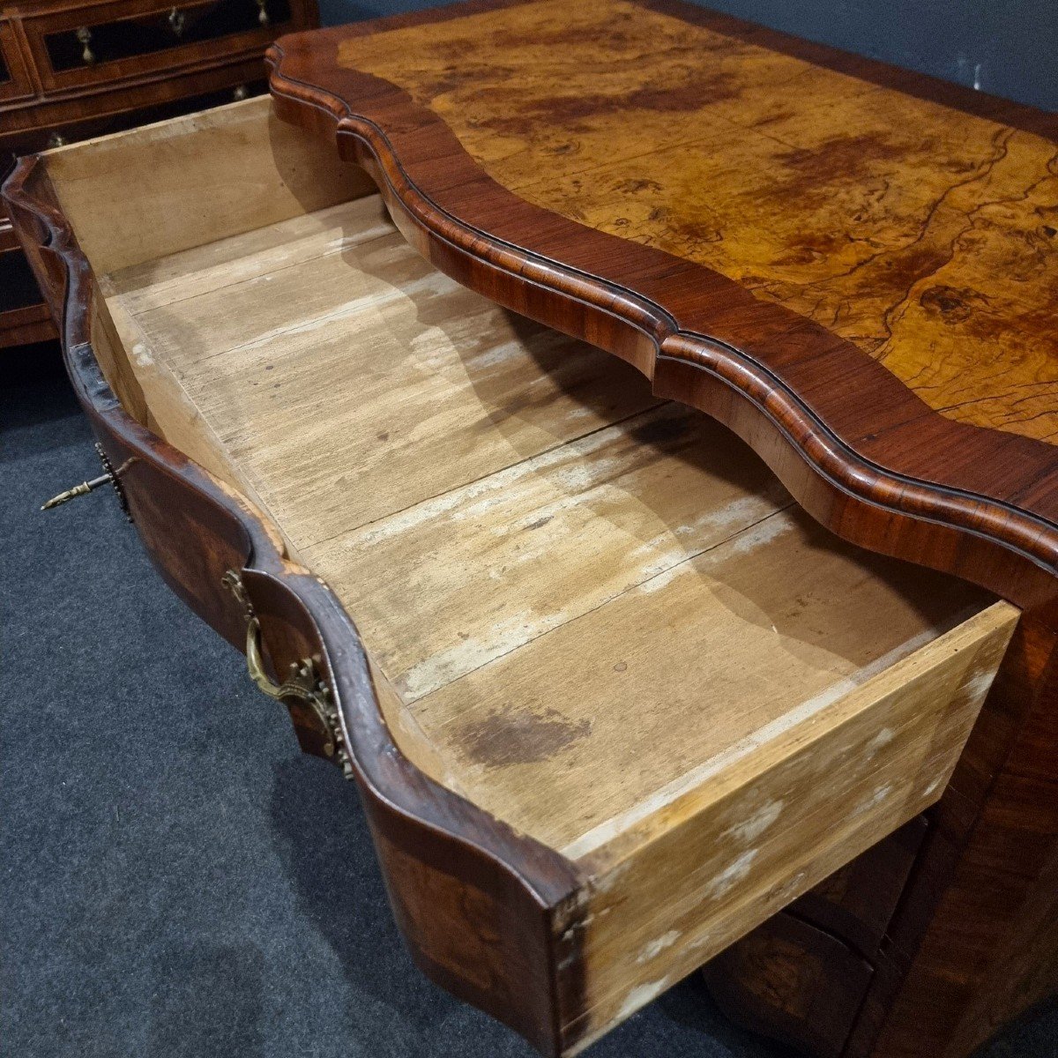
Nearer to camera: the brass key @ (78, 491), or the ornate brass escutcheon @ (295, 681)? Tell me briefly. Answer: Closer: the ornate brass escutcheon
